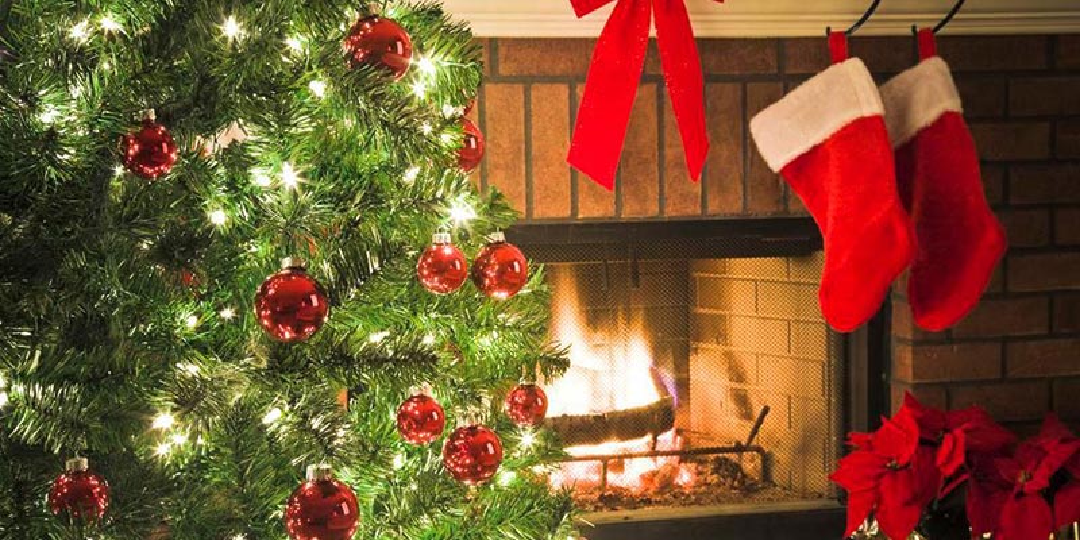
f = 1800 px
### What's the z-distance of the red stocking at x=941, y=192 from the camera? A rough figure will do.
2.5 meters

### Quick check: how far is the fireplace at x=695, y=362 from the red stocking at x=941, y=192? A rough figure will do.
0.6 meters

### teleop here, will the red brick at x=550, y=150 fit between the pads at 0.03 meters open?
no

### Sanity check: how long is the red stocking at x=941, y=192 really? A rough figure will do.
0.4 meters

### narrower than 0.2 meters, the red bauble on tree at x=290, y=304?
yes

